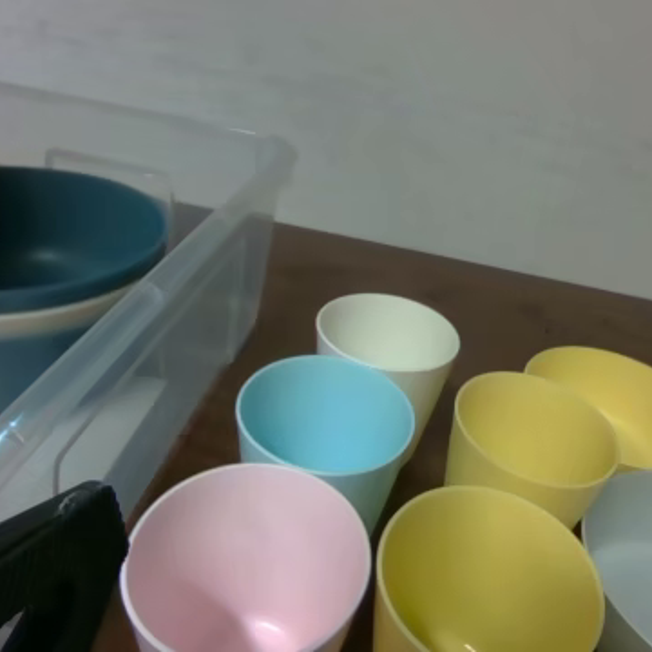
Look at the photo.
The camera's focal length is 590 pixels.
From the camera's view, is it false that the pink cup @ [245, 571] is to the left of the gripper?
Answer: no
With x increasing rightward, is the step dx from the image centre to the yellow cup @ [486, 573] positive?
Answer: yes
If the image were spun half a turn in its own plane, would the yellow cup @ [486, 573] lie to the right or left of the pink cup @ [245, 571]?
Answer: left
